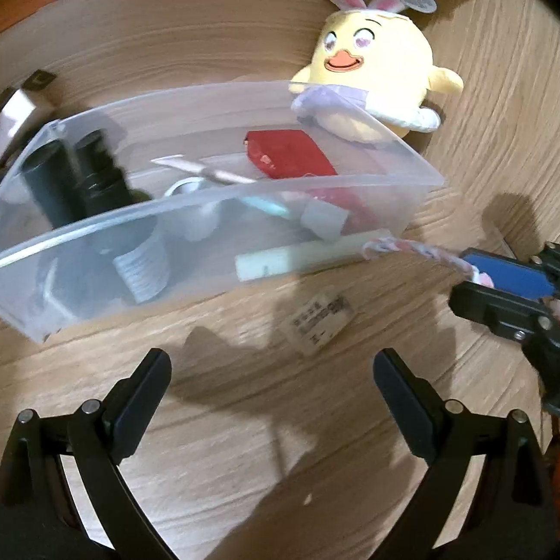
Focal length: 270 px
Q1. Regarding the picture, is the tag down or up from the bin located at (70, 238)?
A1. down

Q2. At a 5 centimeters opening, is the tag narrow enough for the gripper fingers?
A2. yes

Q3. What depth direction, closer to the camera or farther from it, takes the bin located at (70, 238) to the tag?
A3. farther

Q4. In this wrist photo, which way must the bin located at (70, 238) be shifted sideways to sit at the horizontal centre?
A4. right

